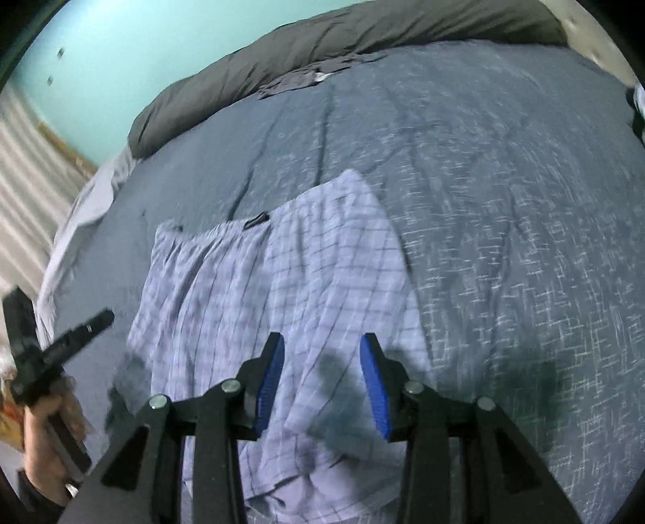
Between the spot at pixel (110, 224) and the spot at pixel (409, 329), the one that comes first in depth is the spot at pixel (409, 329).
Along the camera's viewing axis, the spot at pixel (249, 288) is 20.2 centimetres out.
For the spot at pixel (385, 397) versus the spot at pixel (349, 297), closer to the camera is the spot at pixel (385, 397).
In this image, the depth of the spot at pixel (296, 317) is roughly 17.4 centimetres.
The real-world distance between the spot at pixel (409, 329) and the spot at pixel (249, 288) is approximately 13.1 centimetres.
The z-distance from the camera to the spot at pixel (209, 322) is 20.5 centimetres.
